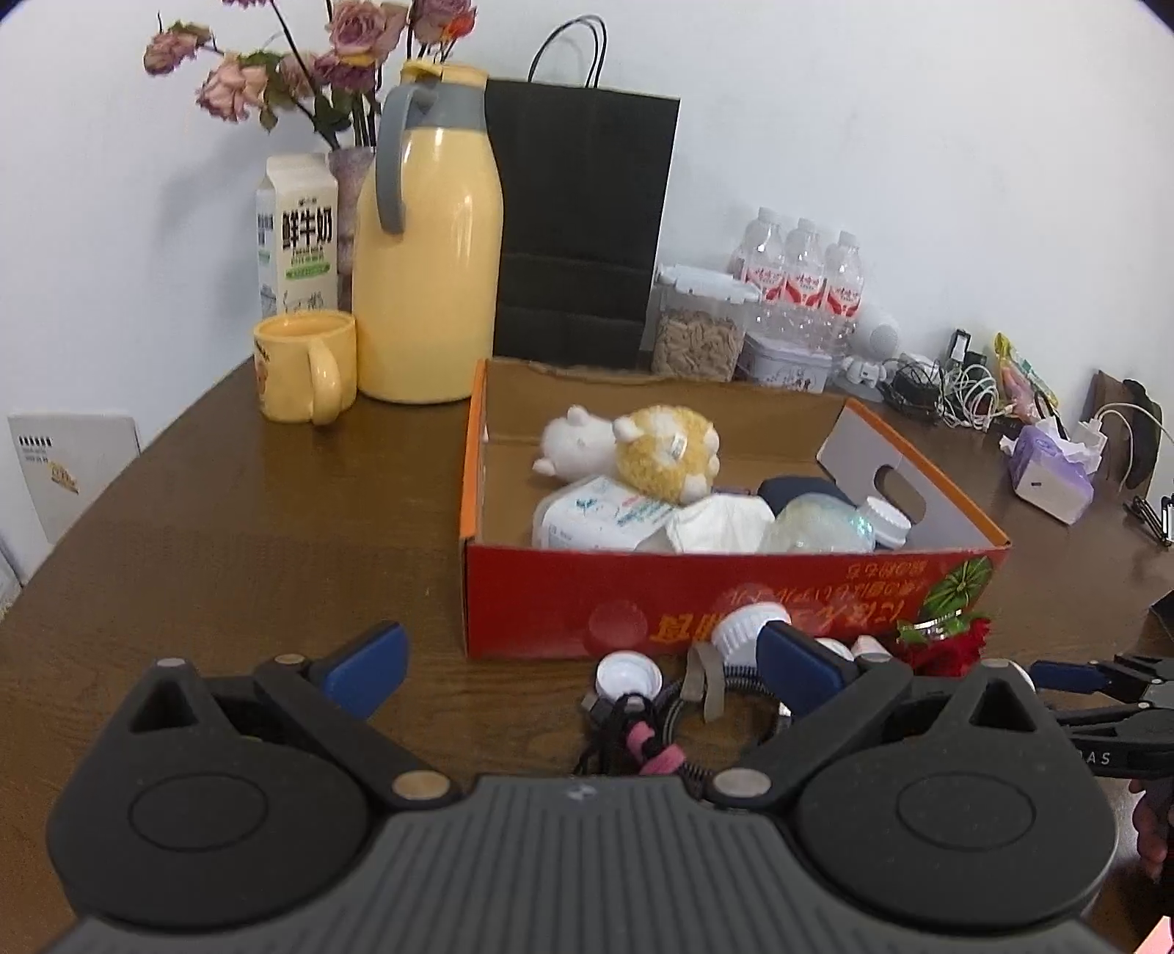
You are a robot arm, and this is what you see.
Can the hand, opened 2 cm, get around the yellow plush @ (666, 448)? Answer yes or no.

no

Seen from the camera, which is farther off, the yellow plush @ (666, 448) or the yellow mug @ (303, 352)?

the yellow mug

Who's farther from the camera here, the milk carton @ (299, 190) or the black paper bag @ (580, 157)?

the black paper bag

